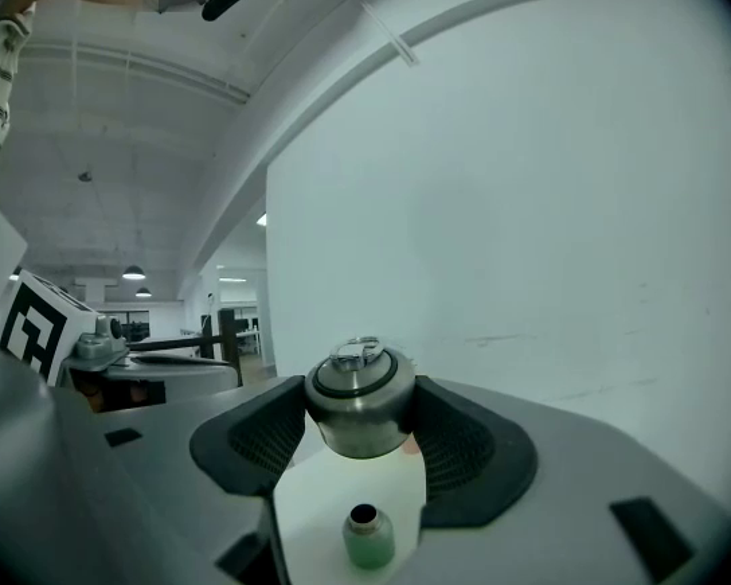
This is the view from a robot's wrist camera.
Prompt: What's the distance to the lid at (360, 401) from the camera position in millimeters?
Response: 78 mm.

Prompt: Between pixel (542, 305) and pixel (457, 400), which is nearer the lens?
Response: Pixel (457, 400).

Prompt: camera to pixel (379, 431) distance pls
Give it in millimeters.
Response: 78 mm.

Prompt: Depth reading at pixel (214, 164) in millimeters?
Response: 2129 mm.

